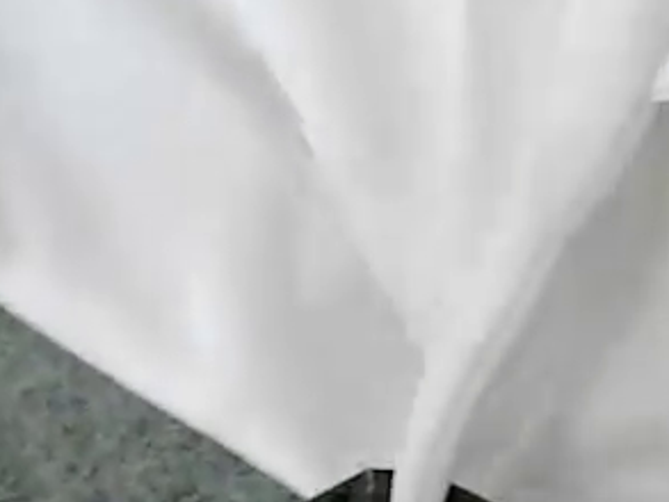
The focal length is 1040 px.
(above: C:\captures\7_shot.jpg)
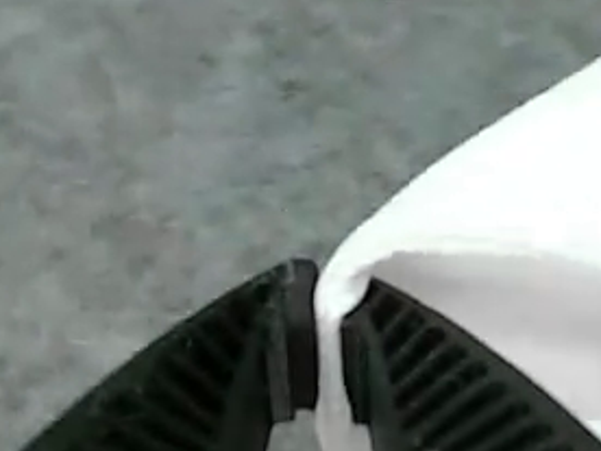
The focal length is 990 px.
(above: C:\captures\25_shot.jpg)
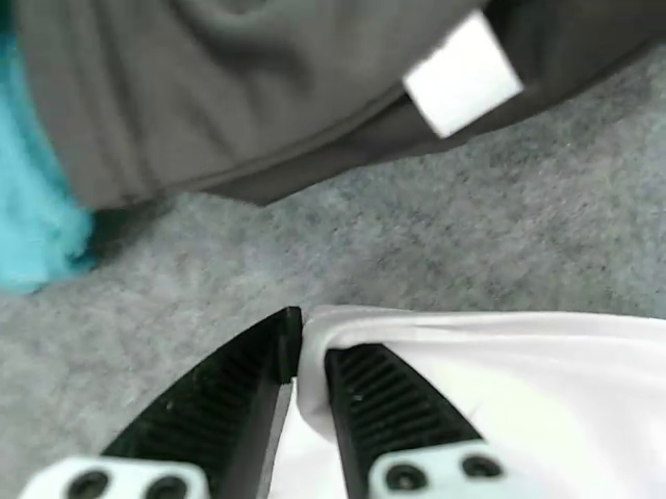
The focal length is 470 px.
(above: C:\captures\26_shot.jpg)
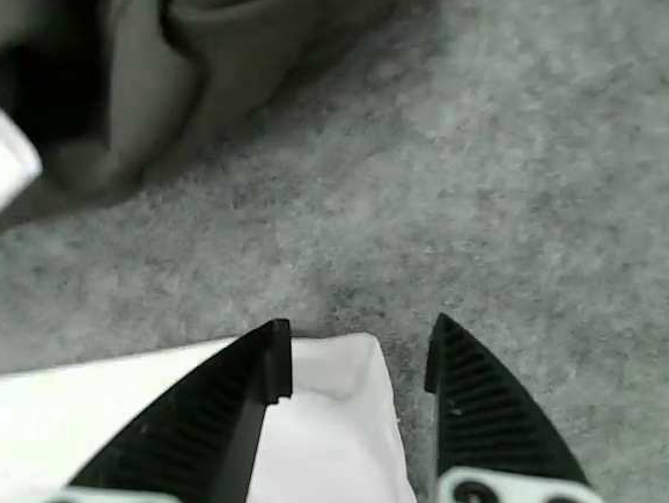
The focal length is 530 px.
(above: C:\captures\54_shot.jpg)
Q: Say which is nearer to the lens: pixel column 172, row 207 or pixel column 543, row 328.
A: pixel column 172, row 207
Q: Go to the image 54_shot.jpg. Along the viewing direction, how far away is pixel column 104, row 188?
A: approx. 86 millimeters
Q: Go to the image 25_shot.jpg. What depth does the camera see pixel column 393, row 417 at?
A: approx. 106 millimeters
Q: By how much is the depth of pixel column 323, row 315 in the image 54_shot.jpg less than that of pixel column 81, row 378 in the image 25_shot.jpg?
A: 23 millimeters
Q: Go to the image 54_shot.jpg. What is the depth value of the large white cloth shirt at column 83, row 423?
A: approx. 150 millimeters
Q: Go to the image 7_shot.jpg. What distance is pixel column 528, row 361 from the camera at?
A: approx. 143 millimeters
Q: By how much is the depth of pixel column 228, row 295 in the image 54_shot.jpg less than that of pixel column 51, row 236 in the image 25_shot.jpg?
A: 24 millimeters
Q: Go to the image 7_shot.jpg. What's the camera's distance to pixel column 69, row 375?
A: approx. 155 millimeters
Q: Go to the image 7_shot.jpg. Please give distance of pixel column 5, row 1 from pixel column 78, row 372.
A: approx. 53 millimeters
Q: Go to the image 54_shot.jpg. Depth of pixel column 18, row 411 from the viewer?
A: approx. 147 millimeters
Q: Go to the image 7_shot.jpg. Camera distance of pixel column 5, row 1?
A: approx. 155 millimeters
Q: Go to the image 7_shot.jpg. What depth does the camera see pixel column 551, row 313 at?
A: approx. 143 millimeters
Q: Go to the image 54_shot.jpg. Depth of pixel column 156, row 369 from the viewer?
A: approx. 148 millimeters
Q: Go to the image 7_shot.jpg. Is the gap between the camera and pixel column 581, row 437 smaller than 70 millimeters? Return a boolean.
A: false
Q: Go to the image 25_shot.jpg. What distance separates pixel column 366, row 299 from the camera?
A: approx. 128 millimeters
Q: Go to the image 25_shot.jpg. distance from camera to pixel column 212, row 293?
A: approx. 168 millimeters
